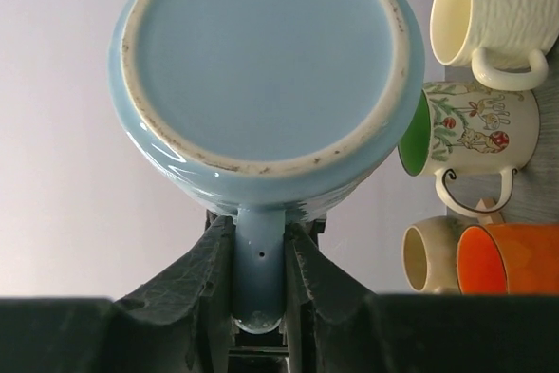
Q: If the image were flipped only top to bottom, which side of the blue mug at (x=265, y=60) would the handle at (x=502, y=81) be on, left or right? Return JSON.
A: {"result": "right"}
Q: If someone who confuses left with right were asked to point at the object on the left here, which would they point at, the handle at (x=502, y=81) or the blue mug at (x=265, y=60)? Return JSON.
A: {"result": "the handle"}
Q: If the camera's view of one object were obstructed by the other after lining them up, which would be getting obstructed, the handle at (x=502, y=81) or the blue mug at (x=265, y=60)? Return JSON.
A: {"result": "the handle"}
